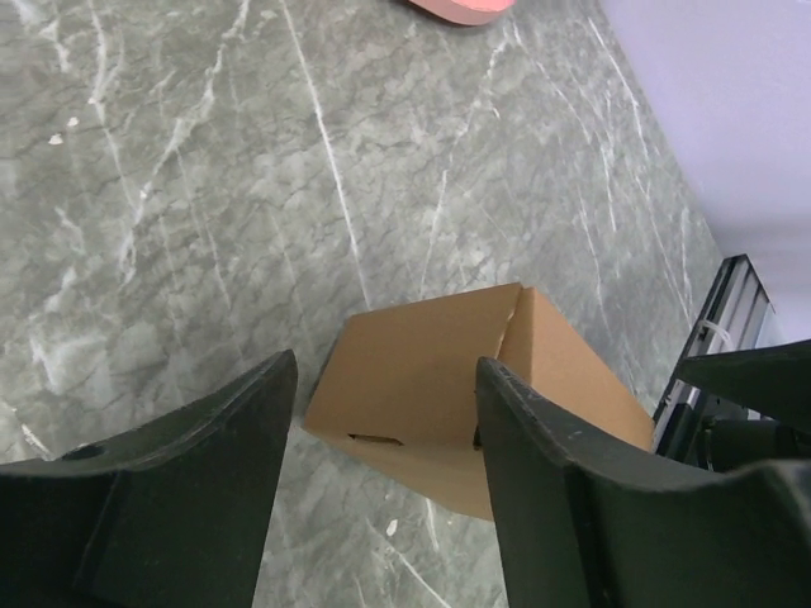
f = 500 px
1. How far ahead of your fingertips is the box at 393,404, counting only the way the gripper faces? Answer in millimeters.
8
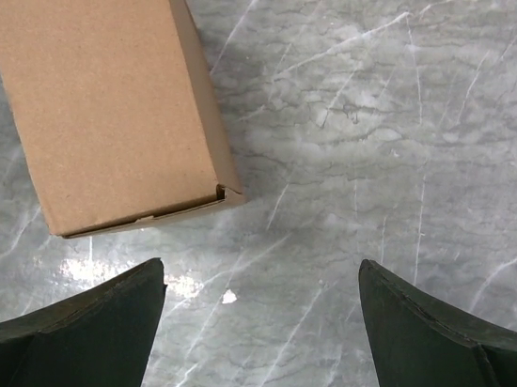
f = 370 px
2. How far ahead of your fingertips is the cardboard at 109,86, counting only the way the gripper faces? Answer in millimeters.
33
